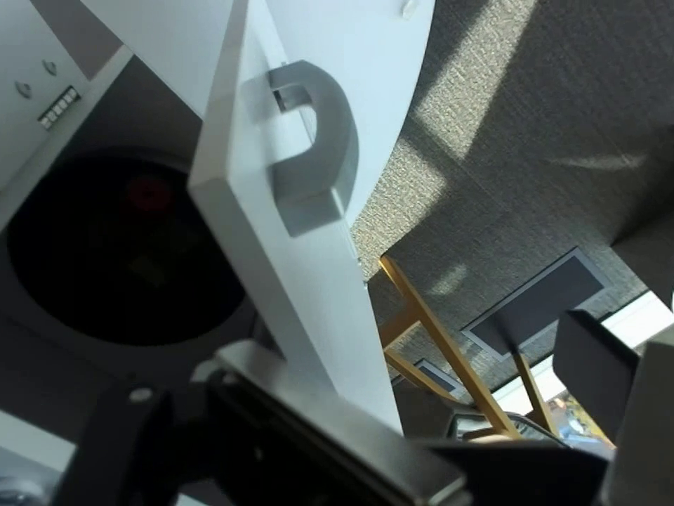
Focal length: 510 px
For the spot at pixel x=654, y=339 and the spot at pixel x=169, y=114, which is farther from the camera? the spot at pixel x=654, y=339
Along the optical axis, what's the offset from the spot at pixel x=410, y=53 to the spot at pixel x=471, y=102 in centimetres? 80 cm
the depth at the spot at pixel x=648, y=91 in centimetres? 127 cm
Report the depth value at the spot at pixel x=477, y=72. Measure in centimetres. 121 cm
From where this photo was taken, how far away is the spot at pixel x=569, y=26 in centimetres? 117 cm
